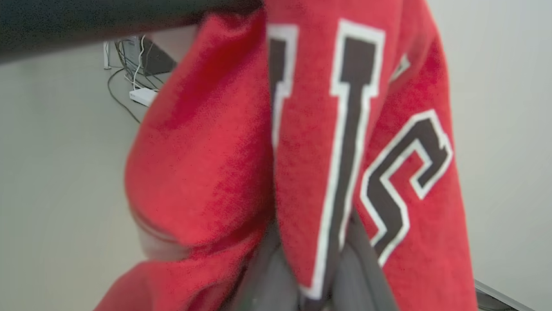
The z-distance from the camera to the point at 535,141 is 48 cm.
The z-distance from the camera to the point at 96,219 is 86 cm.
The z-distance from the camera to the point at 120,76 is 176 cm.
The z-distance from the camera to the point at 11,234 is 81 cm.
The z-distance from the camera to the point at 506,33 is 46 cm.
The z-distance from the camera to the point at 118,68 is 186 cm.
